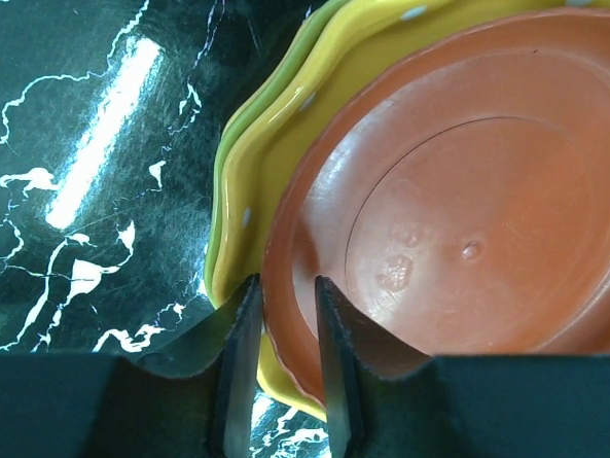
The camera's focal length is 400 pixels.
**nearer the camera? point (262,394) or point (381,21)
A: point (262,394) B: point (381,21)**
B

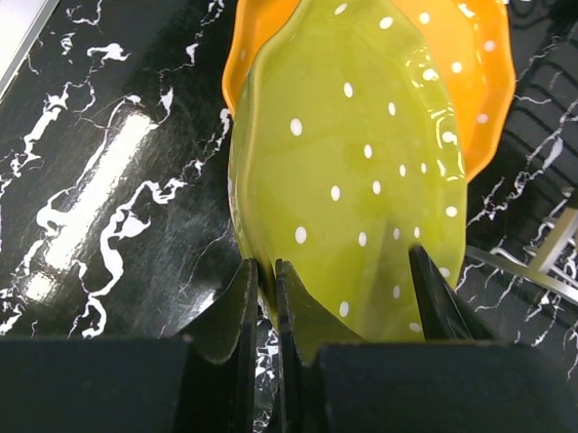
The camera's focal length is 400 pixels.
**nearer the camera? point (493,208) or point (370,116)
A: point (493,208) B: point (370,116)**
B

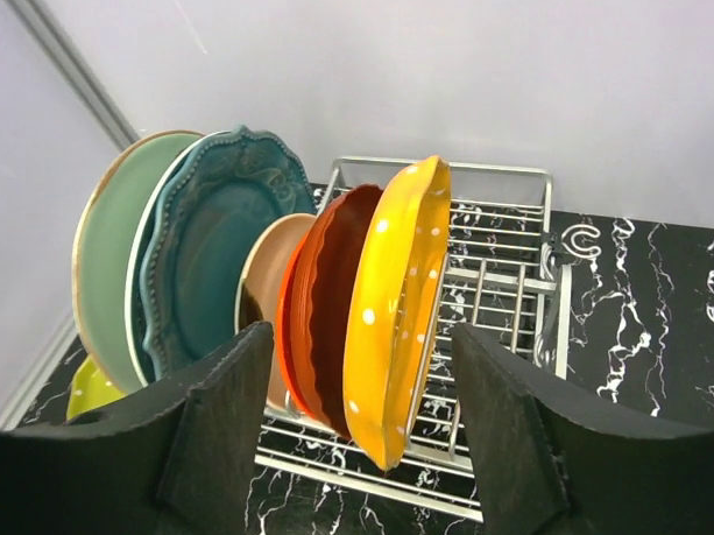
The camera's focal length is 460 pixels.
**nearer the camera? point (594,415) or point (667,39)
A: point (594,415) B: point (667,39)**
A

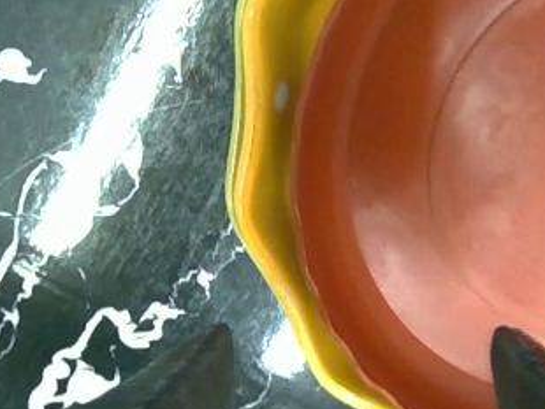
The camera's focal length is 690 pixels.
**nearer the camera? point (317,81) or point (92,299)
A: point (317,81) B: point (92,299)**
A

